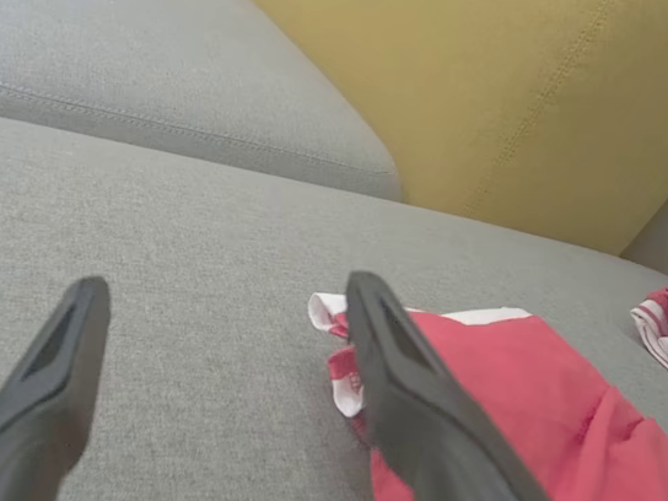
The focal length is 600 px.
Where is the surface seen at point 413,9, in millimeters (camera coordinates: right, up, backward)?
(107, 336, -860)

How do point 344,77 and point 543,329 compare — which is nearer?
point 543,329

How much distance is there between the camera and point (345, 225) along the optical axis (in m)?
0.436

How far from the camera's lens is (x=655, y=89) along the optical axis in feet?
2.317

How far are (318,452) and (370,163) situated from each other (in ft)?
1.687

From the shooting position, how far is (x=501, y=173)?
73.1 cm

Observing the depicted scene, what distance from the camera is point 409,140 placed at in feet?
2.697

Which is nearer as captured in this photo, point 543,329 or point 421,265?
point 543,329

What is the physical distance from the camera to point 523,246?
0.573m

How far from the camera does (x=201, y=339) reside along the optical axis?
0.266 metres

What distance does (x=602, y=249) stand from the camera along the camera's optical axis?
85.2 cm

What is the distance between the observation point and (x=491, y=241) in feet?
1.783

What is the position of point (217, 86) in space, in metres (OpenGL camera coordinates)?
(-0.127, 0.180, -0.645)

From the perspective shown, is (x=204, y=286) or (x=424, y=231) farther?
(x=424, y=231)

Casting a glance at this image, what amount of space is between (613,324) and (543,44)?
337 mm

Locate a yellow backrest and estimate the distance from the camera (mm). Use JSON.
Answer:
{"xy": [481, 20], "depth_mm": 751}

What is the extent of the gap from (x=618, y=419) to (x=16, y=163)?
33.0 centimetres

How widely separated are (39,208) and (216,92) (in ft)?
1.231
